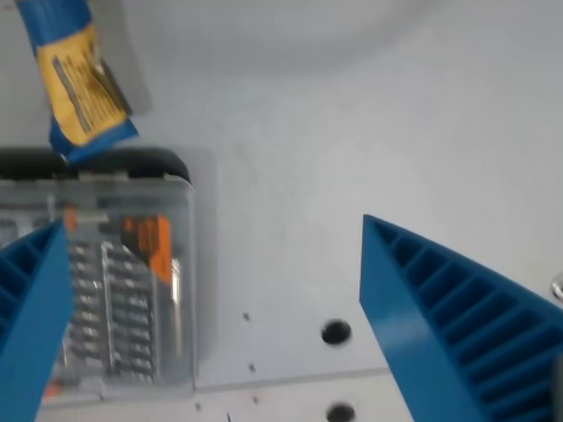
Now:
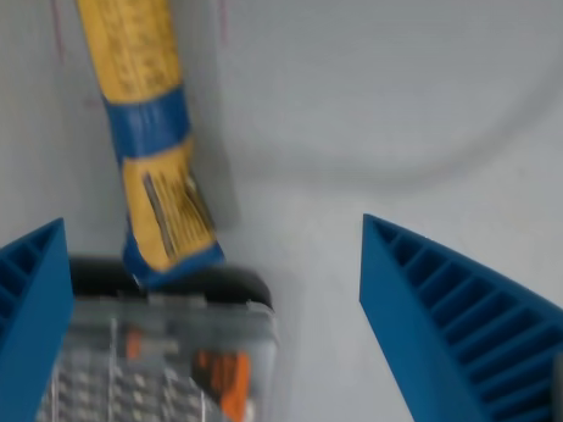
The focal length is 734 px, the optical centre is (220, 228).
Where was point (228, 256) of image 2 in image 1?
[143, 135]
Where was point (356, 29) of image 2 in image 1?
out of view
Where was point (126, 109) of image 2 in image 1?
[30, 2]
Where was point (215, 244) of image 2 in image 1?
[127, 121]
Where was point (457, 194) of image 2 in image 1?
[335, 64]
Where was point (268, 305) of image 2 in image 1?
[185, 178]
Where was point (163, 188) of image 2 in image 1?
[71, 69]
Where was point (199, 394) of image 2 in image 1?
[132, 259]
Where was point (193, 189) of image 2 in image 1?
[101, 72]
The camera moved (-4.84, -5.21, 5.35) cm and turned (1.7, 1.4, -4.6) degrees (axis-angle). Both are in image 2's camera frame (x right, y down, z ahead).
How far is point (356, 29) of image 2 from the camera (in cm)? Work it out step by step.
In image 1: out of view, so can't triangulate
Depth ≈ 29.2 cm
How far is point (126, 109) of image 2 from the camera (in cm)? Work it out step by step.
In image 1: (30, 2)
Lens distortion: small
Corrected for the turn = (30, 2) rotated by (-1.7, -1.4, 4.6) degrees = (30, 9)
Parallax in y = 9 - 109 = -100 px
Pixels from centre = 9 - 228 = -219 px
Depth = (focal length * move down - pixels from centre * move ahead) / parallax = (734 * (-5.21) - (-219) * 5.35) / (-100) = (-3824.14 - (-1171.65)) / (-100) = -2652.49 / (-100) = 26.5 cm
